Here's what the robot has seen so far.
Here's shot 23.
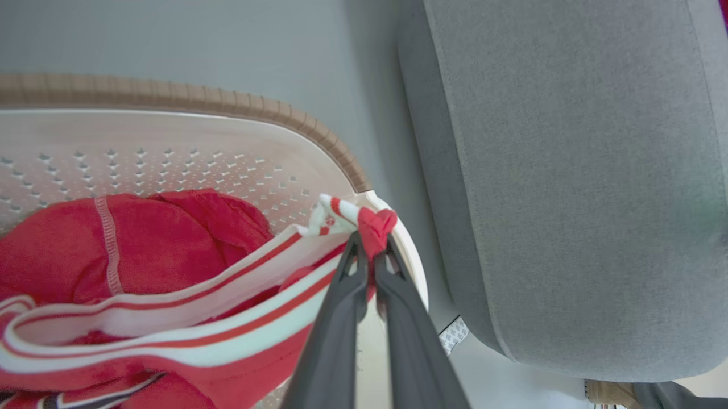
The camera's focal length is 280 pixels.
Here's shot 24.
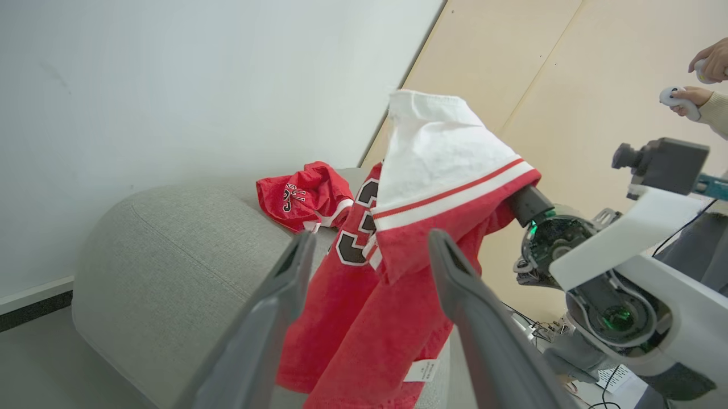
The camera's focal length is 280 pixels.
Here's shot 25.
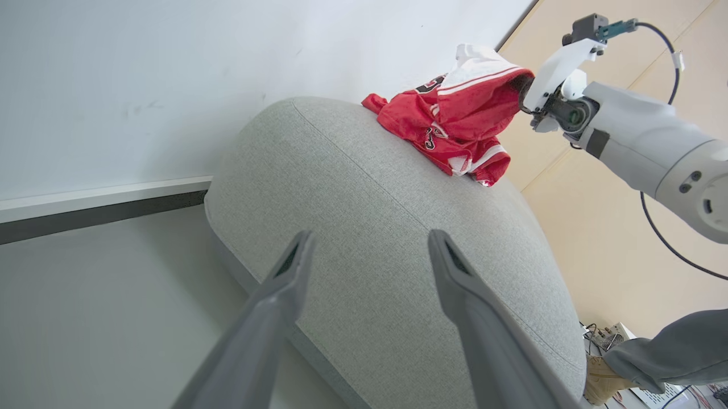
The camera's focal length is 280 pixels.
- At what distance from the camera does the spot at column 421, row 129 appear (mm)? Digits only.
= 413
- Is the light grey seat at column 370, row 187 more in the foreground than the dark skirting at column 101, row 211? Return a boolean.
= True
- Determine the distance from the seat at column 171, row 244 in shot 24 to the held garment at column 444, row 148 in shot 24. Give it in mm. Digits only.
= 355
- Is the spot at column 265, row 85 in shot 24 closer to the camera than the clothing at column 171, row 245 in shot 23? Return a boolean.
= False
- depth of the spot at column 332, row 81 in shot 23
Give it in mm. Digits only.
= 388
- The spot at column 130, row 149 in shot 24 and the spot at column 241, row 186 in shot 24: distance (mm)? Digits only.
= 201
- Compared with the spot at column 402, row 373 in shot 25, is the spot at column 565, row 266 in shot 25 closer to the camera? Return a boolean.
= False
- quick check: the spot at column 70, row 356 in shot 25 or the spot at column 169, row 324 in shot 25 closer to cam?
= spot at column 70, row 356 in shot 25
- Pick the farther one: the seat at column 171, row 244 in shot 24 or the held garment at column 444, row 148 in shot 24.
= seat
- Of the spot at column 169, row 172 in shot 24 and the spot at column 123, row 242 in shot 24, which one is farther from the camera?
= spot at column 169, row 172 in shot 24
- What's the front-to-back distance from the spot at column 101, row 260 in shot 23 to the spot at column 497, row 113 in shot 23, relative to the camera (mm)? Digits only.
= 118
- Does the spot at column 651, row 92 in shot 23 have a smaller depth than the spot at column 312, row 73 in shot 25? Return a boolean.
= True
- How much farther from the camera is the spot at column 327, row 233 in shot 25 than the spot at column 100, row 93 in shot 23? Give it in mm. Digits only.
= 237
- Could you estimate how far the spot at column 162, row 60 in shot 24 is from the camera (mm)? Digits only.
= 446
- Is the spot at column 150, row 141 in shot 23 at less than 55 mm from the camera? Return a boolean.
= False
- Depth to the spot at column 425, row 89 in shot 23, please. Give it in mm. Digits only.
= 355
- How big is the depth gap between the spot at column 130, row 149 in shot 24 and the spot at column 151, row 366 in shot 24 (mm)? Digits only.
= 126
